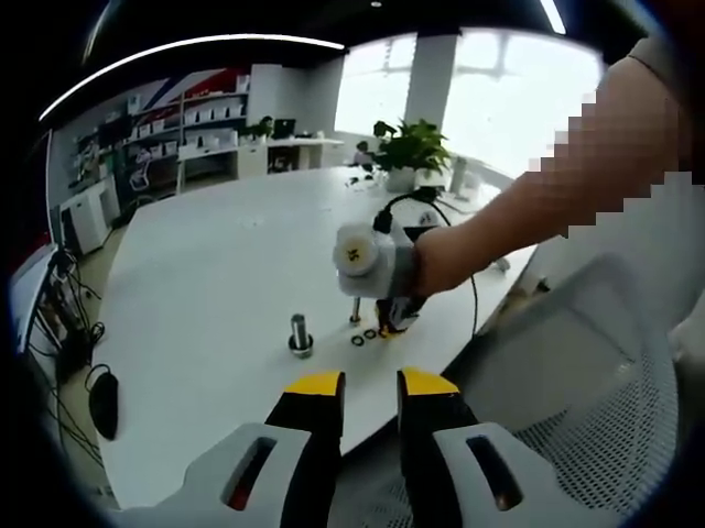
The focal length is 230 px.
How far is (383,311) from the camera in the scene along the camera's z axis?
32.0 cm

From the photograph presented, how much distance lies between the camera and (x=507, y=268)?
0.57 metres

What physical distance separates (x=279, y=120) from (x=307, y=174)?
9.500 ft

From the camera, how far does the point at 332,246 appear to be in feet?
1.85

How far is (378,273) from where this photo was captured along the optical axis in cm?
21.2

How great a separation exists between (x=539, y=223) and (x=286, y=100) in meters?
6.04

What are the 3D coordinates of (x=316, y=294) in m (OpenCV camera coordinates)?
(-0.093, 0.047, 0.417)

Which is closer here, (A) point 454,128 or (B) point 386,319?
(B) point 386,319

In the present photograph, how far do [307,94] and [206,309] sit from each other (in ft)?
19.23

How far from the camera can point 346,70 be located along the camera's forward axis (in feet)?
10.91

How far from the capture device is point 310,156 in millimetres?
3369

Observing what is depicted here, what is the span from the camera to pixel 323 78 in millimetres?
3784

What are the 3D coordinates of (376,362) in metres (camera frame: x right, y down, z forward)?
(0.012, 0.135, 0.317)

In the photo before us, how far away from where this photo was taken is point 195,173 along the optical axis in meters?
3.70

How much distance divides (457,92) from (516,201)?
10.120 ft

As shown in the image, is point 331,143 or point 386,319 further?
point 331,143

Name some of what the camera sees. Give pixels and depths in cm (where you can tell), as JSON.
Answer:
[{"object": "white mesh chair", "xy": [595, 396]}, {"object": "black cable", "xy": [475, 301]}, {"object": "potted plant", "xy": [410, 145], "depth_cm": 90.9}, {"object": "thin stud", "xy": [355, 309], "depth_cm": 36.0}]

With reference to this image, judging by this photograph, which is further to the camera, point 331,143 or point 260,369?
point 331,143
